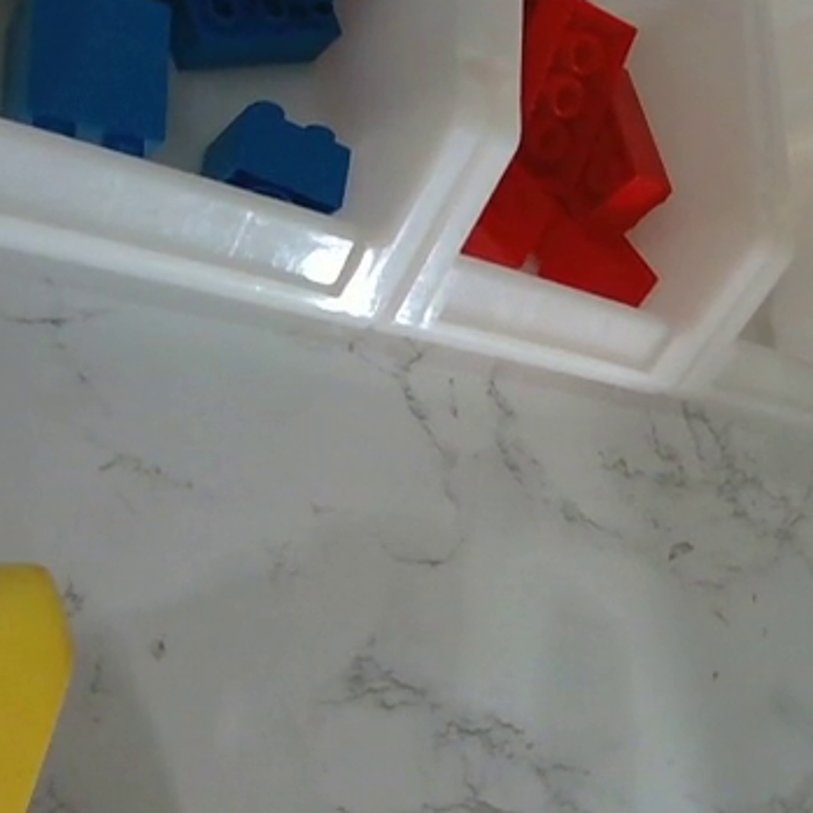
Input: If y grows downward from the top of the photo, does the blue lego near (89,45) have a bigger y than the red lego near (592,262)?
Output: No.
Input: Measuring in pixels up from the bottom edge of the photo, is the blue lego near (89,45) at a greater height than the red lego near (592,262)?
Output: Yes.
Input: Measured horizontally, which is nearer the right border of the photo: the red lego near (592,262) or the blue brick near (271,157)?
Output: The red lego.
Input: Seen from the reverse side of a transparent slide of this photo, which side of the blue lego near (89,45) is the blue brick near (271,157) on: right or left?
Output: Left.
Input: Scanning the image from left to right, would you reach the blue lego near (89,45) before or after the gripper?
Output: Before.
